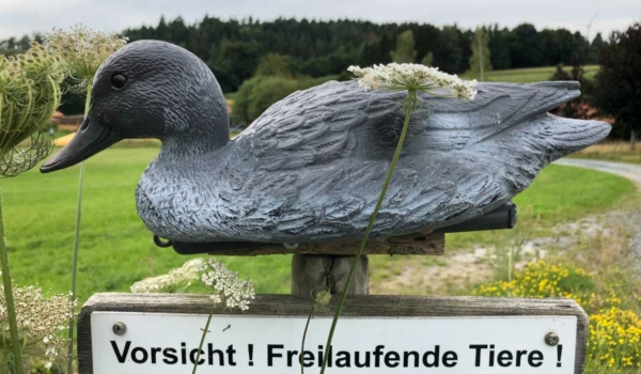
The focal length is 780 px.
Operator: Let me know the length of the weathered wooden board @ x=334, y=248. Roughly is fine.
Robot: about 20 cm
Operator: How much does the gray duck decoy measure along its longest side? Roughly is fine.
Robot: about 38 cm
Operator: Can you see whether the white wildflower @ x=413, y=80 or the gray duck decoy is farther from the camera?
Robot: the gray duck decoy
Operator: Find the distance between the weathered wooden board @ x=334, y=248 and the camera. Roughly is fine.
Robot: about 59 cm
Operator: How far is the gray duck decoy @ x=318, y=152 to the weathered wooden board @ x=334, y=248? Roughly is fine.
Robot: about 9 cm
